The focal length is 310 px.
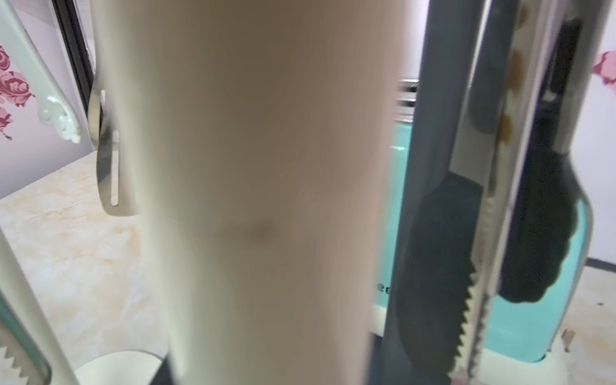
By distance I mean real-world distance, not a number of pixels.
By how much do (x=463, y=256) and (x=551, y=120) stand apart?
58 mm

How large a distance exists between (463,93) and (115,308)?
38.0cm

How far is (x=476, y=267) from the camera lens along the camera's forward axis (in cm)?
12.1

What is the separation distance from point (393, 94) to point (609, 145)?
46.8cm

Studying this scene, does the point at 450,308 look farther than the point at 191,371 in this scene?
Yes

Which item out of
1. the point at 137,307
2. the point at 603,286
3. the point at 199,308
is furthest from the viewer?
the point at 603,286

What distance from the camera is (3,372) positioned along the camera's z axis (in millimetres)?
273

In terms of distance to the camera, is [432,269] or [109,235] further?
[109,235]

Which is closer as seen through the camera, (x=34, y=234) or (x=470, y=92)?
(x=470, y=92)

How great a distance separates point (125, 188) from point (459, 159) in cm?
17.5

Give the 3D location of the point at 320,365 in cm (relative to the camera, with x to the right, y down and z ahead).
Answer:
(0.2, 3.3, 7.1)

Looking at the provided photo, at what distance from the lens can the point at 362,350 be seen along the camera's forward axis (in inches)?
3.22

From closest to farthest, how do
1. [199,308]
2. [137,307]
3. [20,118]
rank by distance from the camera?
[199,308] < [137,307] < [20,118]

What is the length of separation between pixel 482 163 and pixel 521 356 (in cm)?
22.4

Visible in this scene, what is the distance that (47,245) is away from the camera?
402mm

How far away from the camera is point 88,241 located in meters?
0.41

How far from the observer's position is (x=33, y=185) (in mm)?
524

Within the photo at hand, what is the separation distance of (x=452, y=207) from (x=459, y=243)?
1.2 cm

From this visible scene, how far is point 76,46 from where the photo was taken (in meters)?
0.57

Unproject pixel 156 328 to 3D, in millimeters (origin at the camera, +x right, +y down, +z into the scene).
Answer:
(-160, 132, 323)

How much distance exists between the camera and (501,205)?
10.7cm

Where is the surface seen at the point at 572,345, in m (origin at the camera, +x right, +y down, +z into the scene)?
(0.230, 0.123, 0.345)

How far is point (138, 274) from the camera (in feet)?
1.23
